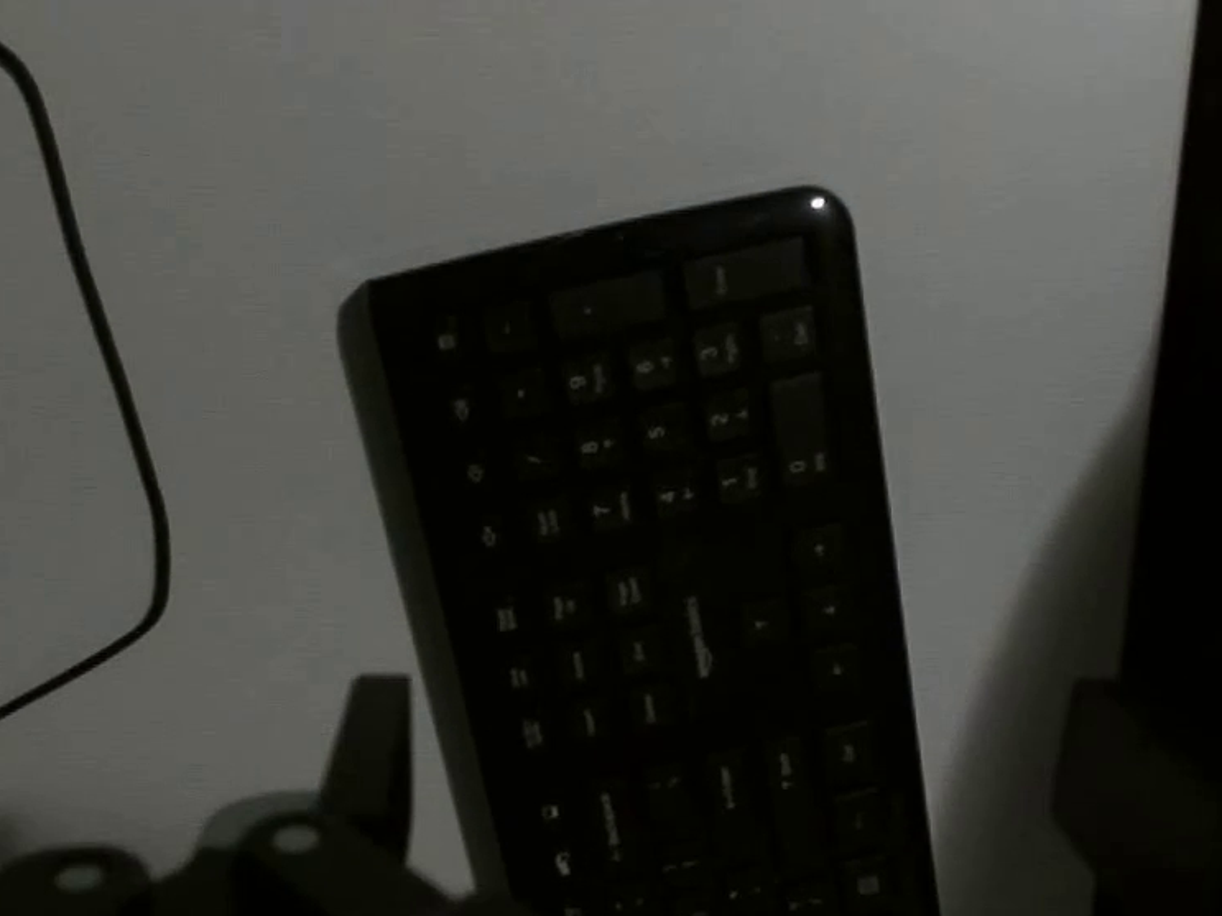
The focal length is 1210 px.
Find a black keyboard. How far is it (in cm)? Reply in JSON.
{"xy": [612, 375], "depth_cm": 34.6}
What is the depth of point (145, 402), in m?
0.372
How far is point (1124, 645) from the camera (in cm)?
38.7
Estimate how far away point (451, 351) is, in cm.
34.0
